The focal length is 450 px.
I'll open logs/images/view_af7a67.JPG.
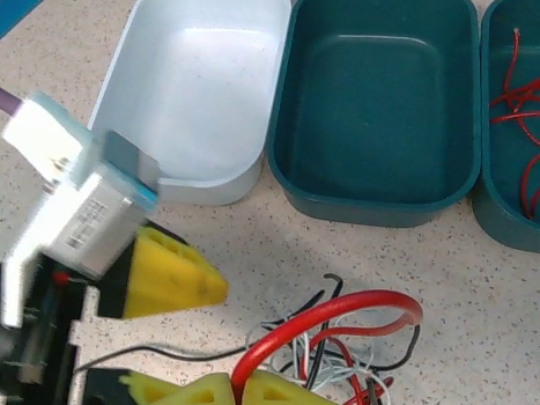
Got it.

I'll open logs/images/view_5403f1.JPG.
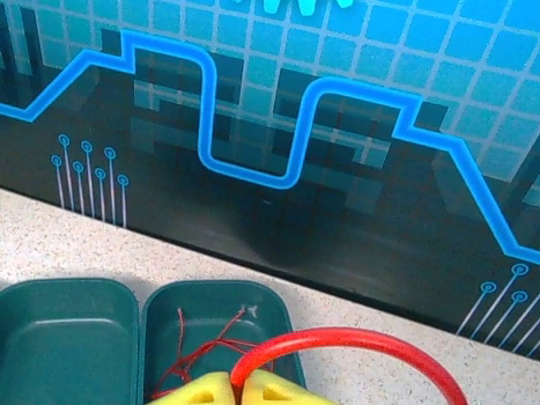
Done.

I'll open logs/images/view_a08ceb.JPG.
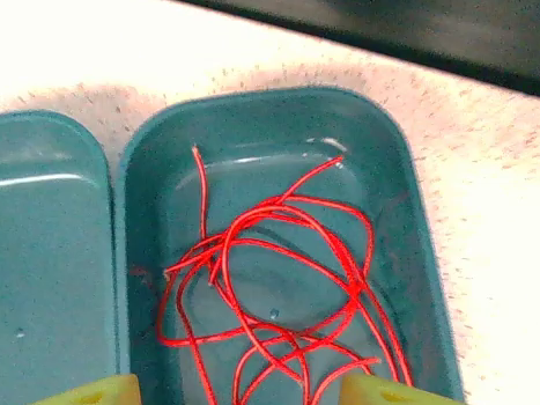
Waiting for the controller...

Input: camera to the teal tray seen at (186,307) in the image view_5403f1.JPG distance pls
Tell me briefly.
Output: Around 54.2 cm.
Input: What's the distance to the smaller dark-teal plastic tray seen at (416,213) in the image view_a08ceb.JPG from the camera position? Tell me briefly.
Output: Roughly 24.6 cm from the viewpoint.
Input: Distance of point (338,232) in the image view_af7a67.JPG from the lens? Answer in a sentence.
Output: The depth is 40.8 cm.
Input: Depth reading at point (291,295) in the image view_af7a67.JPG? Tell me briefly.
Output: 38.5 cm or so.
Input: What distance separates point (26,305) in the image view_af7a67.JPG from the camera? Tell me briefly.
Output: 16.3 cm or so.
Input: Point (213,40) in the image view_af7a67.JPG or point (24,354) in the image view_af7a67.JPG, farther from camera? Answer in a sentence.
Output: It's point (213,40) in the image view_af7a67.JPG.
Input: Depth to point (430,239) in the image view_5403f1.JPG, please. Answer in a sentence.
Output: I'd say 55.7 cm.
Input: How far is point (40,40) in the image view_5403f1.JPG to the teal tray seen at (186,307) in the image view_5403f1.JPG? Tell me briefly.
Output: Just about 37.4 cm.
